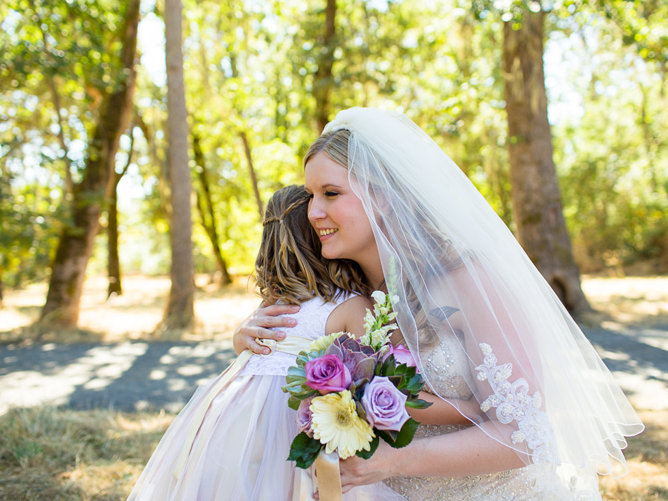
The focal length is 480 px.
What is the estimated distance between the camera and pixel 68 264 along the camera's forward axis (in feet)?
29.5

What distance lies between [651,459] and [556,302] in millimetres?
2215

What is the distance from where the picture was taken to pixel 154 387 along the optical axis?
5628 mm

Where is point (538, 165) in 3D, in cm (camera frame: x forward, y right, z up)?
(820, 355, 147)

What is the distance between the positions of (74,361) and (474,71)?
10.4m

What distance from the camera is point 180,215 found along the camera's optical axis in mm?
8299

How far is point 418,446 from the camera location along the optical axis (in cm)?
166

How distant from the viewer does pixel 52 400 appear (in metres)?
5.02

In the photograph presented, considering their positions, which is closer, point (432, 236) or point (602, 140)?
point (432, 236)

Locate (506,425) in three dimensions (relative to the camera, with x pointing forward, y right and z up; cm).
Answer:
(170, 62, -63)

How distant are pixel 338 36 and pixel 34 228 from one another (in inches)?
285

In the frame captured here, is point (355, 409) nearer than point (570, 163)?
Yes

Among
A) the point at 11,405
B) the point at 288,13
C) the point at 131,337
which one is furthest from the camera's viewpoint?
the point at 288,13

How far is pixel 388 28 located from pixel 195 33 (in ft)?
15.4

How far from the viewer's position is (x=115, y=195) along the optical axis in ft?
40.2

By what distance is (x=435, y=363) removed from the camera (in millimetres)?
1814

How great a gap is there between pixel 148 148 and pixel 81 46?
487cm

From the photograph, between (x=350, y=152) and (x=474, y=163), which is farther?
(x=474, y=163)

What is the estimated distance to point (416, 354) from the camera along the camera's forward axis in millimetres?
1784

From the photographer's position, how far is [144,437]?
3957 mm

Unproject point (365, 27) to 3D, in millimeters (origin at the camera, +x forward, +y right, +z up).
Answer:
(11062, 734, 5189)

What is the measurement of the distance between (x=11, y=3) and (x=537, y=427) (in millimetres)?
10454

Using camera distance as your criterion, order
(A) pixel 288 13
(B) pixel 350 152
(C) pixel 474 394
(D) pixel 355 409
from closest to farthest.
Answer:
(D) pixel 355 409
(C) pixel 474 394
(B) pixel 350 152
(A) pixel 288 13
